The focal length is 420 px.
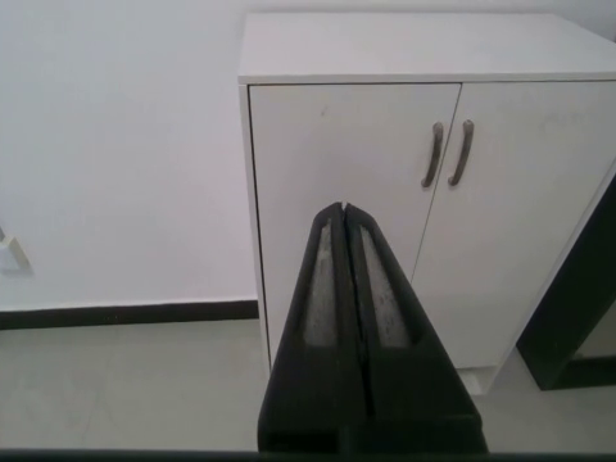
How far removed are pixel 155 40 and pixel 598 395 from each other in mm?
1128

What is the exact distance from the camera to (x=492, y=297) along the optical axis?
67.2cm

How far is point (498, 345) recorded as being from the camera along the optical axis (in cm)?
77.4

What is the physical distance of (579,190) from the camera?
540 millimetres

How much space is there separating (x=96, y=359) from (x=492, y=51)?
962 millimetres

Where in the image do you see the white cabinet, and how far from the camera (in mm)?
(452,193), 525 mm

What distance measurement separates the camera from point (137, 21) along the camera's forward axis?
58.9cm

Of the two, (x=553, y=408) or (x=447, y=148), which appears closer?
(x=447, y=148)

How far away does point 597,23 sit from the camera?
656mm

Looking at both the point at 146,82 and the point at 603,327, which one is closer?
the point at 146,82

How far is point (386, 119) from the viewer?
446mm

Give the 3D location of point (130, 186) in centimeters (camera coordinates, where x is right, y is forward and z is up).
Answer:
(-32.2, 76.2, 8.0)

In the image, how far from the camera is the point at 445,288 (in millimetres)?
649

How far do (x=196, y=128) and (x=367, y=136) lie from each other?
1.157 ft

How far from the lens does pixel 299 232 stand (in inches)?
20.94

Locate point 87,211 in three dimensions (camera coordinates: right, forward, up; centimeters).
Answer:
(-41.5, 79.1, 3.7)

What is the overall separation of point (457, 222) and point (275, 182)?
25.3 cm

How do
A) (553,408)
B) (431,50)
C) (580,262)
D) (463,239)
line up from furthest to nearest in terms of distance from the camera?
(553,408) > (580,262) > (463,239) > (431,50)
